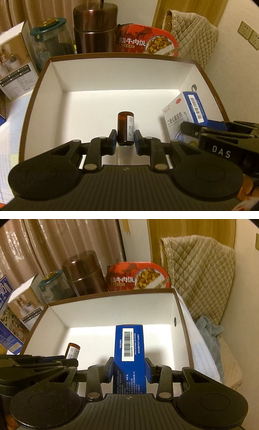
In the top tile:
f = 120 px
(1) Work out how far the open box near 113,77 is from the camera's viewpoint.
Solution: 27.3 cm
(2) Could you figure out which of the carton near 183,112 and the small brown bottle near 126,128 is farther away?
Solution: the carton
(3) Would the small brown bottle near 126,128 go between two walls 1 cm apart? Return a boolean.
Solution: false
